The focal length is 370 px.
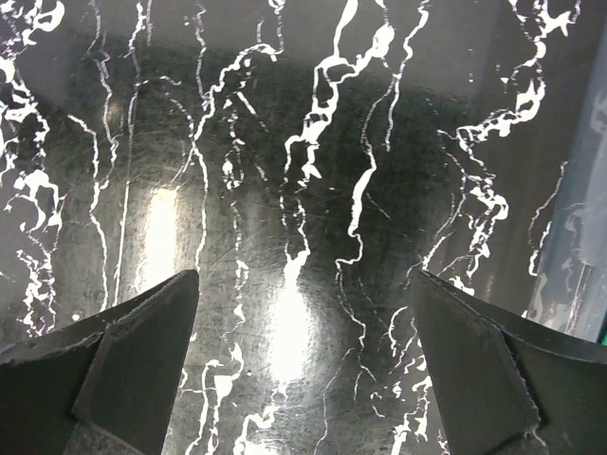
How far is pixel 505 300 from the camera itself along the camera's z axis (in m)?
0.271

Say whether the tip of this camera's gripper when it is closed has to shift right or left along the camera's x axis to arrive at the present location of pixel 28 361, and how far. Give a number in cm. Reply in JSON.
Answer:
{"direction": "left", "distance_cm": 4.7}

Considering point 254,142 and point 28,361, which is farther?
point 254,142

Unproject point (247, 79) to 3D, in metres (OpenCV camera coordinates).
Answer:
(-0.040, -0.101, 0.245)

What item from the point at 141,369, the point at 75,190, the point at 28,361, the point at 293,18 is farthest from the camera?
the point at 75,190

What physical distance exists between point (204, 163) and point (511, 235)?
0.222m

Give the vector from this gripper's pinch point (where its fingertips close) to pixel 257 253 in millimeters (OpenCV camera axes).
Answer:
(-34, -4, 117)

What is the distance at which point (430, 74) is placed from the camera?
0.799ft

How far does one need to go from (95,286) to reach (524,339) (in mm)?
281

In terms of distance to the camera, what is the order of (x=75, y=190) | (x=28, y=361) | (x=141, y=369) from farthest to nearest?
(x=75, y=190), (x=141, y=369), (x=28, y=361)

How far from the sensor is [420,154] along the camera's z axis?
9.95 inches

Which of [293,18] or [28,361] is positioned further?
[293,18]

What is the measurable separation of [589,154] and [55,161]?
0.369 m

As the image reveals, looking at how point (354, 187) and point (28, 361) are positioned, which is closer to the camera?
point (28, 361)

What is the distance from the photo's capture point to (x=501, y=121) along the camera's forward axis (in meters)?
0.248

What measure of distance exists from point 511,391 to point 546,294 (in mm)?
234

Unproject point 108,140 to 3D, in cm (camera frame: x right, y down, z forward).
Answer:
(-13.6, -6.2, 25.3)

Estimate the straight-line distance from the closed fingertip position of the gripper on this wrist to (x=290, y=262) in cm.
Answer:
11.8

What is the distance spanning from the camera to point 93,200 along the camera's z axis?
0.854ft

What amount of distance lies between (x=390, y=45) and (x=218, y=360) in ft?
0.833

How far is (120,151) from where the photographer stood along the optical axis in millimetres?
254

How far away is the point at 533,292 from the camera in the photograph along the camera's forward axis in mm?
269

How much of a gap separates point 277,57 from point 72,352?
0.723ft

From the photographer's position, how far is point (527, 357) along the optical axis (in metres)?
0.072

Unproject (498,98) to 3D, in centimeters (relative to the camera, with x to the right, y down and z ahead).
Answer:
(12.8, -8.9, 24.6)

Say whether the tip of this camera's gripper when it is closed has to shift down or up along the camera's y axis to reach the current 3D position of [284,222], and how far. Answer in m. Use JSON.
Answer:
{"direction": "up", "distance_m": 0.026}

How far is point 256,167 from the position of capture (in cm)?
25.5
